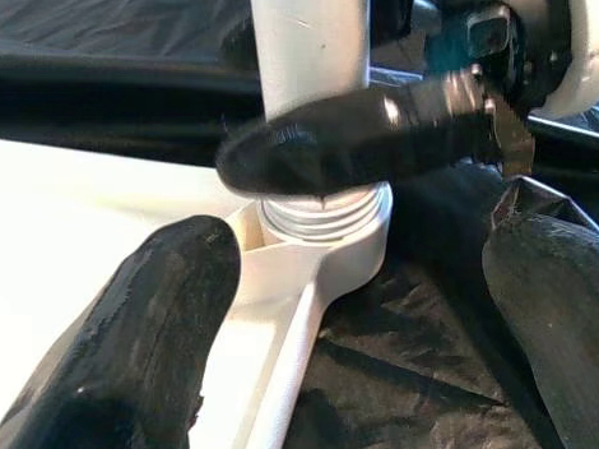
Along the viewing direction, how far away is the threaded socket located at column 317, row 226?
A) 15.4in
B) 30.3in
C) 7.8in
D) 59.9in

C)

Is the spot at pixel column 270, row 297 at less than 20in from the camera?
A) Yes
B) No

A)

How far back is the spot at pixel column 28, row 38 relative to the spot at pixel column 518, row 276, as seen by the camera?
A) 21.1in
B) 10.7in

B)

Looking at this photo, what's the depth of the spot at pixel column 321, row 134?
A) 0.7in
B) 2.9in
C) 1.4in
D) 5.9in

D)

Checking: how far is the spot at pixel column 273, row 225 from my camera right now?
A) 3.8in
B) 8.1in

B)

